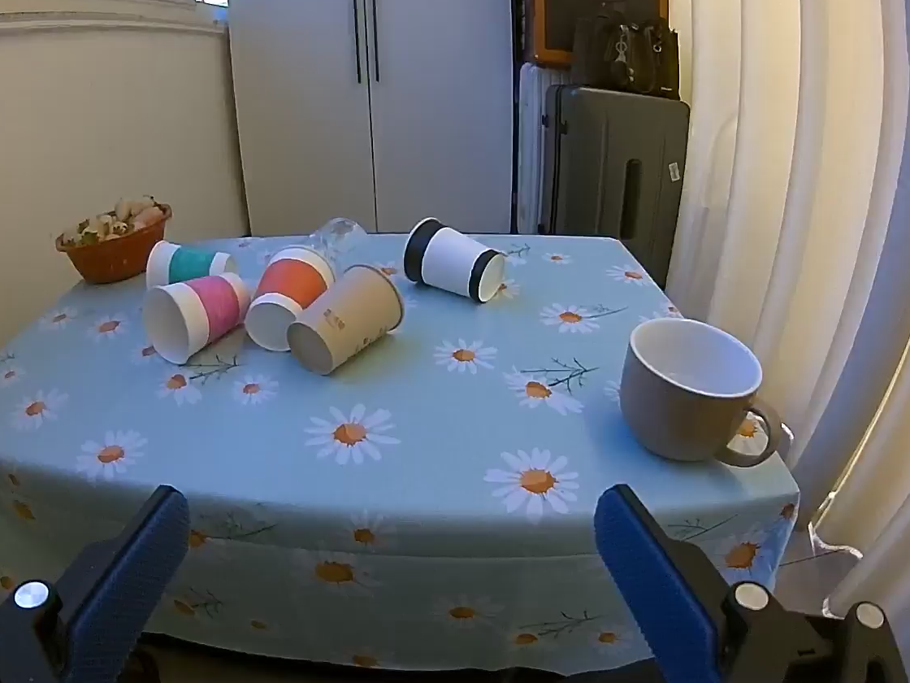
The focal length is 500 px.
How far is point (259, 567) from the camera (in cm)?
32.5
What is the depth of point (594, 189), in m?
1.19
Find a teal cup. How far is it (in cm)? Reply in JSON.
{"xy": [188, 263], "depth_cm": 50.7}
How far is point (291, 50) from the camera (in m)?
1.50
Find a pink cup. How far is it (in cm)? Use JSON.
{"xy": [194, 318], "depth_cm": 41.0}
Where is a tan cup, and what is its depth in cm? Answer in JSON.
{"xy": [344, 320], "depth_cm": 39.3}
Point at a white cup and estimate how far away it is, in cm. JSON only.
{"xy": [454, 259], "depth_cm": 49.2}
